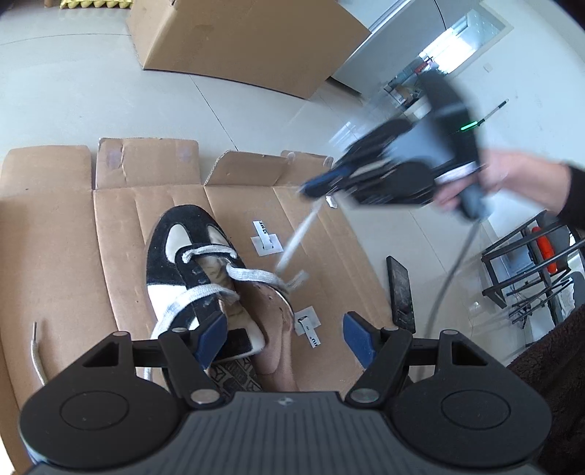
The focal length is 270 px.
The point at <397, 295> is at a depth of 50.1 centimetres.
Between the point at <254, 288> and the point at <397, 295>, the distance is 36.5 centimetres.
Of the point at <472, 163> and the point at <461, 307>, the one sitting further away is the point at <461, 307>.
The distance of the point at <346, 178> from the point at <263, 308> is about 15.1 centimetres.
The distance from the camera to the point at <195, 157> comes out to 34.4 centimetres.
